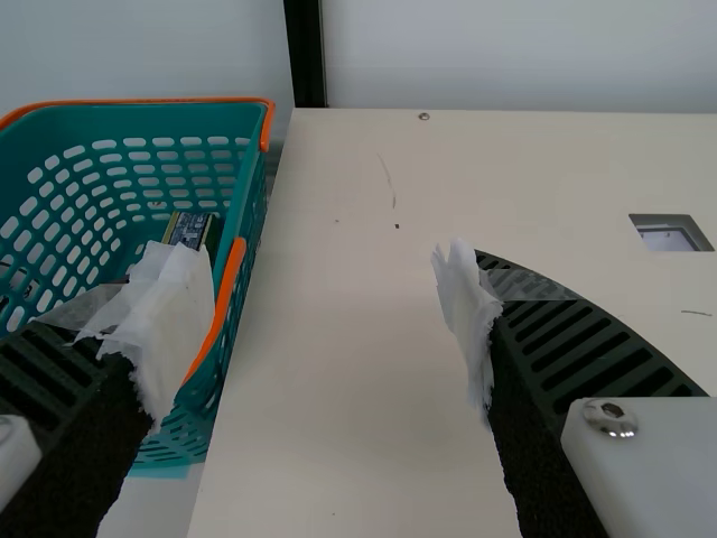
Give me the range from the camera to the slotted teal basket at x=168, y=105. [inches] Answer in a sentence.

The slotted teal basket at x=168, y=105 appears at a camera distance of 19.9 in.

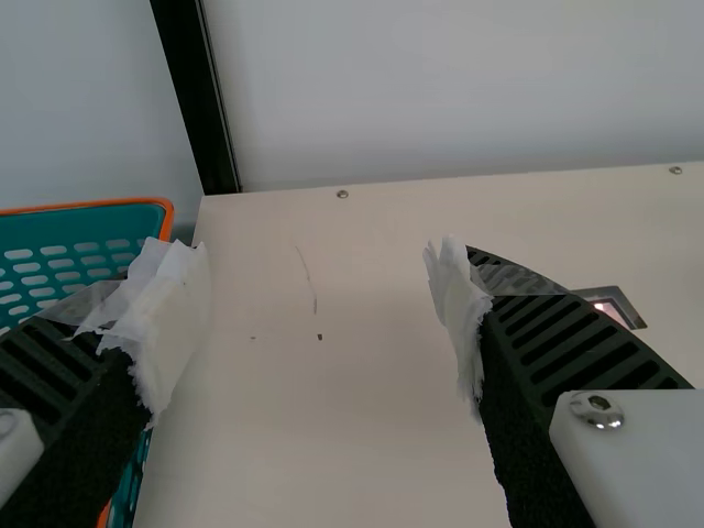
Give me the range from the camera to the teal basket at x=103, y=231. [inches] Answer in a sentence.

The teal basket at x=103, y=231 appears at a camera distance of 17.9 in.

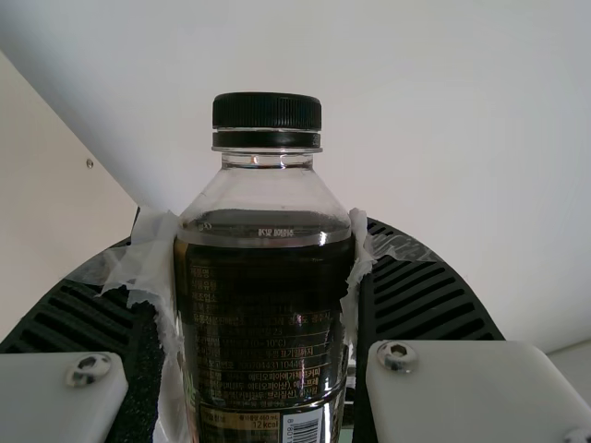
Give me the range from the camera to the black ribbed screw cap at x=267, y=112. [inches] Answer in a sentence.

The black ribbed screw cap at x=267, y=112 appears at a camera distance of 4.0 in.

